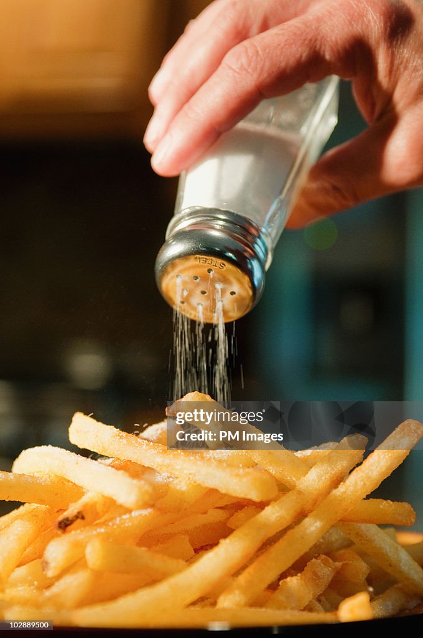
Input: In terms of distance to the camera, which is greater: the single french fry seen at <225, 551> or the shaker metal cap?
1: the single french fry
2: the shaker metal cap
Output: 2
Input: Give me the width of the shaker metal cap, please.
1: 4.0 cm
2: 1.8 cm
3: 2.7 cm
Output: 1
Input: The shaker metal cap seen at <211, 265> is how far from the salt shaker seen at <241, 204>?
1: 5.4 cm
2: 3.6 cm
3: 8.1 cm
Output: 2
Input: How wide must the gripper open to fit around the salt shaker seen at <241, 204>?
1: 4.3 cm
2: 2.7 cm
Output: 1
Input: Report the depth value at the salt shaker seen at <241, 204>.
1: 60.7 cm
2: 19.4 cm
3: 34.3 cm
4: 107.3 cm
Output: 3
